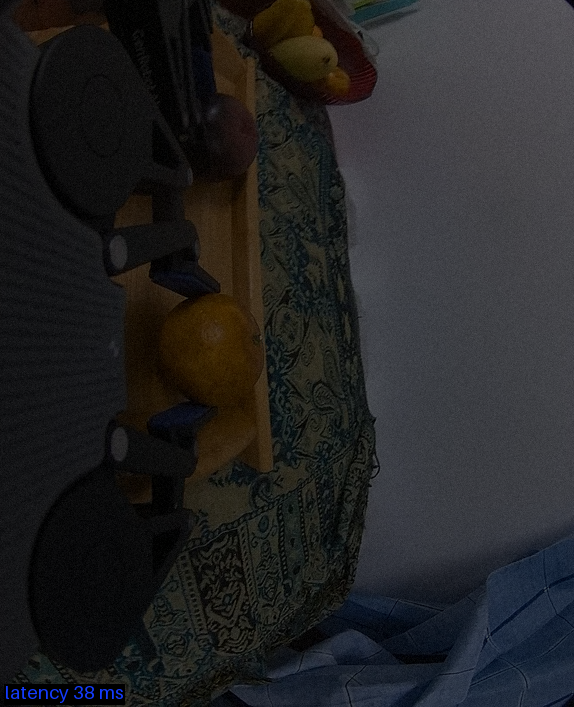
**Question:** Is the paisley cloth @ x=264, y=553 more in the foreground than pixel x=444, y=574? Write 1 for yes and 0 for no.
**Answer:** 1

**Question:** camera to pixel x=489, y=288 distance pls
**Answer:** Estimated at 39.1 cm.

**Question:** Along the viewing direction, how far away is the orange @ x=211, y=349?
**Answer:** The orange @ x=211, y=349 sits about 12.0 cm away.

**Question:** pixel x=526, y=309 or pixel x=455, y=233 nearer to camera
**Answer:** Closer: pixel x=526, y=309

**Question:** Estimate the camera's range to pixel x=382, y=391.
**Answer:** Around 47.5 cm.

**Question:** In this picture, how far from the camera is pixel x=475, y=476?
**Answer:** 38.8 cm from the camera.

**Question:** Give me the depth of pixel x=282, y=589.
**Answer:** Close to 23.6 cm.

